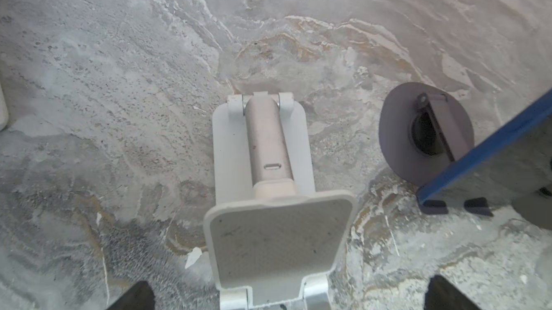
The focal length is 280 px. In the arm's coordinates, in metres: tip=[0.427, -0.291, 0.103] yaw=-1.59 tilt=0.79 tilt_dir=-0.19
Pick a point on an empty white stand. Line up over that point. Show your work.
Empty white stand: at (274, 223)
Spot straight below the gripper: (270, 276)
Offset right in the picture ~ -0.002 m
Offset up in the picture ~ 0.023 m
Picture right, in the arm's axes = (cos(yaw), sin(yaw)) = (cos(-1.59), sin(-1.59)) = (-0.019, -1.000)
Picture up, in the arm's axes = (-sin(yaw), cos(yaw)) = (1.000, -0.019)
Move = offset right * picture right + offset up * picture up = -0.002 * (-0.019, -1.000) + 0.023 * (1.000, -0.019) = (0.023, 0.002) m
New position = tip + move = (0.427, -0.291) + (0.023, 0.002) = (0.450, -0.289) m
Distance to move = sqrt(0.023**2 + 0.002**2) = 0.023 m
Lined up to begin with (within 0.02 m)? 0.023 >= 0.02, so no
